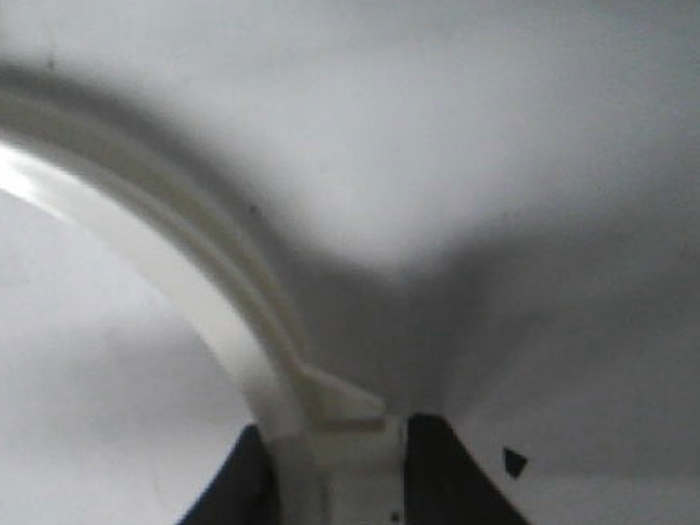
From the lens, the spot at (345, 180) is about 12.3 cm away.
From where the picture was taken, the spot at (288, 239) is about 12.7 cm away.
From the lens, the spot at (409, 365) is about 13.3 cm away.
Seen from the camera, the spot at (326, 141) lies at a depth of 12.1 cm.
In this image, the depth of the spot at (643, 270) is roughly 12.6 cm.
The camera is separated from the spot at (7, 23) by 11.7 cm.
The range from the camera to the spot at (594, 283) is 12.7 cm.
